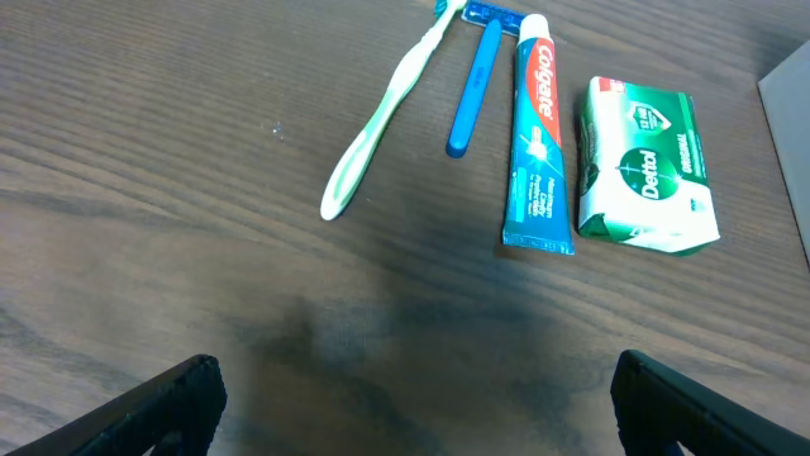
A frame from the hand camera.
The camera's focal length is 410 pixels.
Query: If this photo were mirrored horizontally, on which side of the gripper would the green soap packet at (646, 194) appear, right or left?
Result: left
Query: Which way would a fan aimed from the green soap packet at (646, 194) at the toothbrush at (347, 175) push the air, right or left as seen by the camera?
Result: left
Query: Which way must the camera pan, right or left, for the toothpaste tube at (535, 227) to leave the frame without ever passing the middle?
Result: left
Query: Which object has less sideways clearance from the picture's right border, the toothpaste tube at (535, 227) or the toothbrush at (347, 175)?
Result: the toothpaste tube
